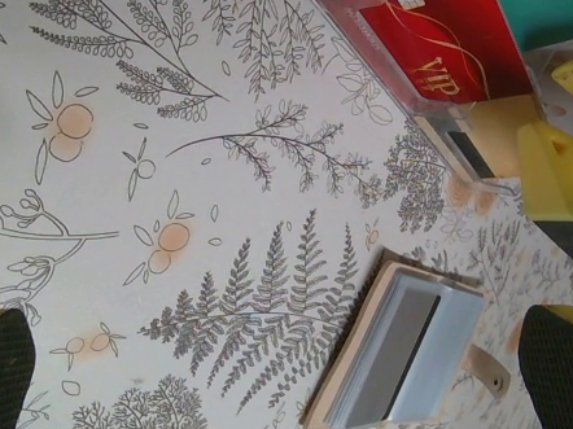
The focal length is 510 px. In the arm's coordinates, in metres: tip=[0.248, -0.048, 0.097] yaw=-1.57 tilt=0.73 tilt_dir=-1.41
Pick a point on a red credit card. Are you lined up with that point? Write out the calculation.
Red credit card: pixel (456, 31)
Spot straight below the gripper: (87, 191)
Offset right in the image ≈ 0.132 m
Offset up in the image ≈ 0.040 m
Image right, in the arm's axes = (cos(yaw), sin(yaw)) = (cos(-1.57), sin(-1.57)) = (0.001, -1.000)
Image up, in the arm's axes = (-sin(yaw), cos(yaw)) = (1.000, 0.001)
Move = offset right × image right + offset up × image up = 0.132 × (0.001, -1.000) + 0.040 × (1.000, 0.001) = (0.040, -0.132) m
Goal = tip + move = (0.248, -0.048) + (0.040, -0.132) = (0.288, -0.180) m
Distance to move = √(0.040² + (-0.132)²) = 0.138 m
Lined up (within 0.02 m)? 0.138 ≥ 0.02, so no
